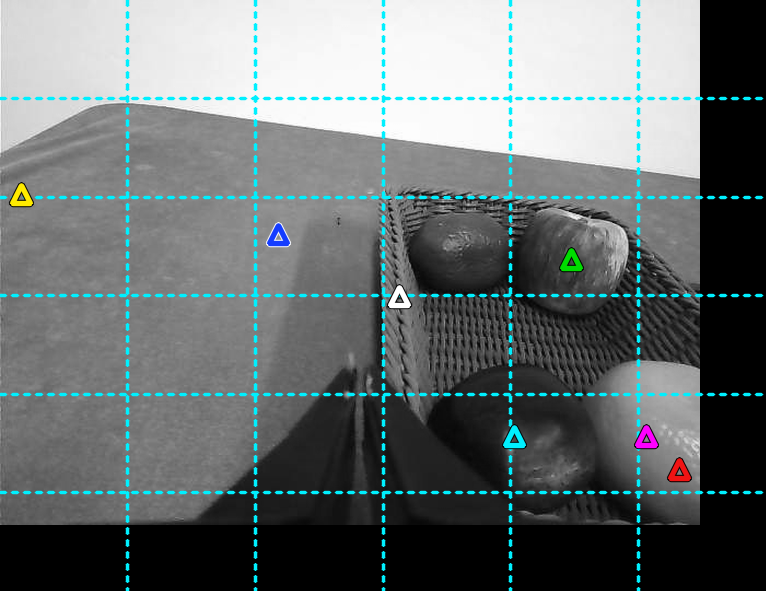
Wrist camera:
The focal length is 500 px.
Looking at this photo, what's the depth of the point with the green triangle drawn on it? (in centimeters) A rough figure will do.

Around 33 centimetres

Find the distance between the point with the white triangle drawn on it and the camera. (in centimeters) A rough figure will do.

Around 26 centimetres

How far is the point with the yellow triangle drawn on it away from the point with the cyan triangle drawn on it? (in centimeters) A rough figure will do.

Around 45 centimetres

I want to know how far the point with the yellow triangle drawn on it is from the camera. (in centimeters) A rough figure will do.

Around 44 centimetres

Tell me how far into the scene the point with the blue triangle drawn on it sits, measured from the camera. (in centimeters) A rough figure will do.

Around 44 centimetres

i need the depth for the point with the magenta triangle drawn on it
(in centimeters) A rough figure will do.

Around 21 centimetres

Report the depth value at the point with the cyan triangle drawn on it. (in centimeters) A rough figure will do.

Around 19 centimetres

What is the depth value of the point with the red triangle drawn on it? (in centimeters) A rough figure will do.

Around 20 centimetres

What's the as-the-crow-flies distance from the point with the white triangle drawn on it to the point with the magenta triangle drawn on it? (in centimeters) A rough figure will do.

Around 13 centimetres

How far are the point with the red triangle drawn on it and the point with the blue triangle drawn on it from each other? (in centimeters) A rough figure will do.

Around 33 centimetres

